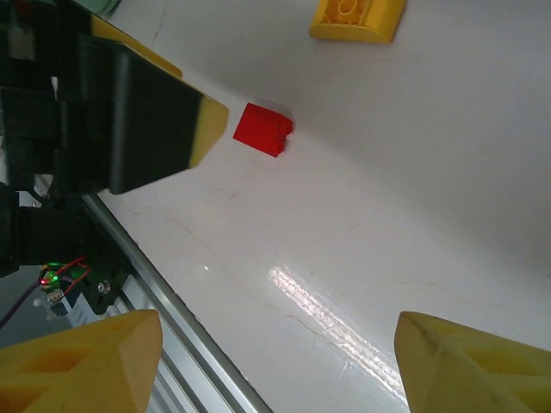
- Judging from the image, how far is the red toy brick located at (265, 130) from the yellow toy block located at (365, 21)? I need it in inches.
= 3.9
